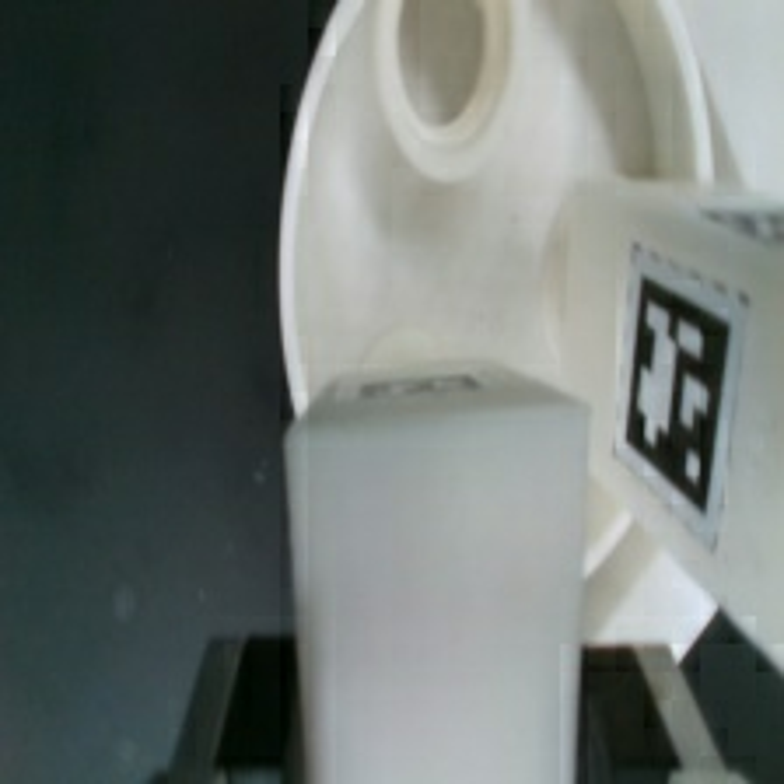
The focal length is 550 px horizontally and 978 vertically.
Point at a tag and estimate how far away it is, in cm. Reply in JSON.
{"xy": [687, 351], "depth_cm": 9.8}
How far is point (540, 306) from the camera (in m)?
0.150
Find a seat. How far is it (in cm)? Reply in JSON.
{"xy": [386, 264], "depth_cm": 14.4}
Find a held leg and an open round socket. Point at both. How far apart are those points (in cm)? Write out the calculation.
Held leg: at (435, 561), depth ≈ 7.3 cm
Open round socket: at (442, 78), depth ≈ 13.6 cm
Offset across the image ≈ 5.6 cm
Depth offset = 13.6 - 7.3 = 6.3 cm
Straight-line distance = √(offset across the image² + depth offset²) = √(5.6² + 6.3²) = 8.4 cm
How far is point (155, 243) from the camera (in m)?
0.148
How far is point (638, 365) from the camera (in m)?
0.109
